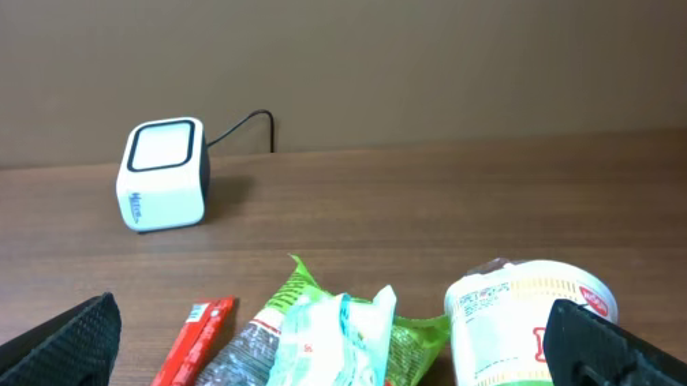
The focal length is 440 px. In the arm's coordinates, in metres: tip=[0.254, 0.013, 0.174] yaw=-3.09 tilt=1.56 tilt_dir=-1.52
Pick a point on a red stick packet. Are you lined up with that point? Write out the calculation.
Red stick packet: at (182, 364)
Spot straight below the gripper: below the image
Error right in the image ≈ -0.111 m
Error up in the image ≈ 0.130 m
Image right, in the arm's axes = (cos(yaw), sin(yaw)) = (cos(-3.09), sin(-3.09)) = (-0.999, -0.052)
Image up, in the arm's axes = (-sin(yaw), cos(yaw)) = (0.052, -0.999)
Move = error right * image right + error up * image up = -0.111 * (-0.999, -0.052) + 0.130 * (0.052, -0.999) = (0.118, -0.124) m
Goal = tip + move = (0.254, 0.013) + (0.118, -0.124) = (0.372, -0.111) m
Length of the move = sqrt(0.118^2 + (-0.124)^2) = 0.171 m
Lined up (within 0.02 m)? 0.171 >= 0.02, so no
